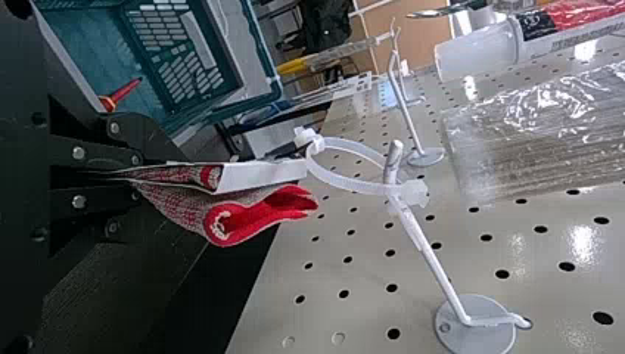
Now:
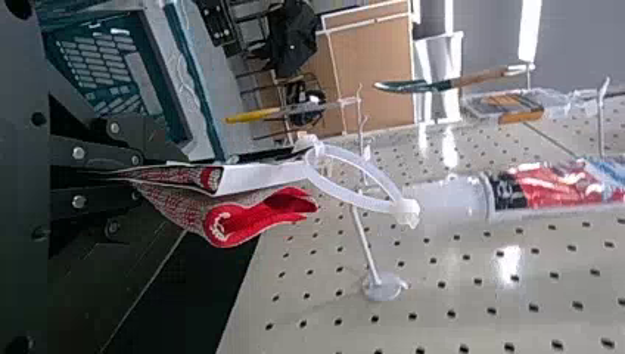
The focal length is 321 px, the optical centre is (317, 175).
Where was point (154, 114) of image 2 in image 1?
[208, 67]
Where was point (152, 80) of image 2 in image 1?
[205, 36]
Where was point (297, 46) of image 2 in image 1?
[331, 31]
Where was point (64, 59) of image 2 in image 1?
[132, 28]
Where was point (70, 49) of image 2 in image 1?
[136, 17]
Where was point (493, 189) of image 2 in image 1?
[521, 20]
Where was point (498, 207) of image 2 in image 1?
[529, 35]
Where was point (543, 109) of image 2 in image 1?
out of view
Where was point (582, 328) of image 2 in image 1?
out of view
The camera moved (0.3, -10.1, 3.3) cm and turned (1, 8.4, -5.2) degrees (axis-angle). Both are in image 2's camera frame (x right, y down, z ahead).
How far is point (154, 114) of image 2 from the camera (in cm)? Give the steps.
Match in image 1: (208, 67)
Lens distortion: small
Without the rotation = (208, 67) rotated by (-1, -8.4, 5.2) degrees = (164, 55)
Shift in y = 55 - 114 = -59 px
Pixels from centre = 55 - 175 = -120 px
Depth = (focal length * move down - pixels from centre * move ahead) / shift = (321 * (-10.1) - (-120) * 3.3) / (-59) = (-3242.1 - (-396)) / (-59) = -2846.1 / (-59) = 48.2 cm
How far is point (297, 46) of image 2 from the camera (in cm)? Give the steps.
Match in image 1: (331, 31)
Lens distortion: small
Without the rotation = (331, 31) rotated by (-1, -8.4, 5.2) degrees = (297, 37)
Shift in y = 37 - 46 = -9 px, too small to triangulate
Depth by eye: about 312.9 cm
